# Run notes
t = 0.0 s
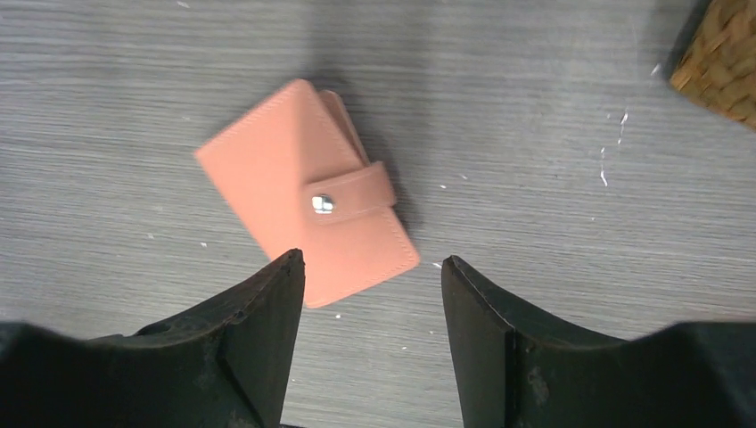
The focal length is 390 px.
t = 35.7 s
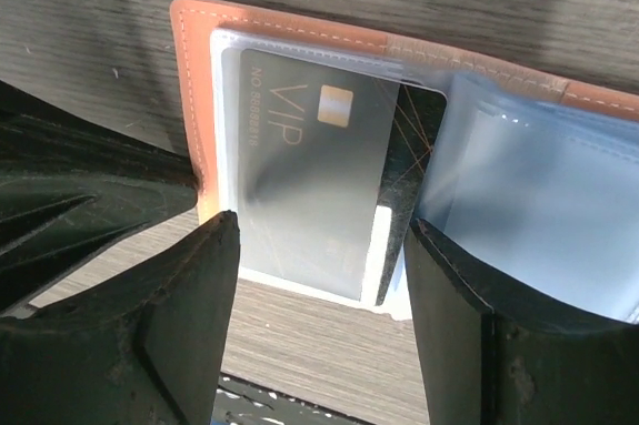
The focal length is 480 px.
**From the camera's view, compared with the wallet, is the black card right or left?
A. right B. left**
B.

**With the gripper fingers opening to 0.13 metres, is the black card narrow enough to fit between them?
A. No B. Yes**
B.

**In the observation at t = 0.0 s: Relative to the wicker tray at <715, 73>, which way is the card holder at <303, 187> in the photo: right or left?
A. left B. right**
A.

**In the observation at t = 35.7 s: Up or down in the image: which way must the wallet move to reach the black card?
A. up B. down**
A.

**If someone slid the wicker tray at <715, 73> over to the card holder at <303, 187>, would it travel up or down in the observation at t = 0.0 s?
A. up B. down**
B.

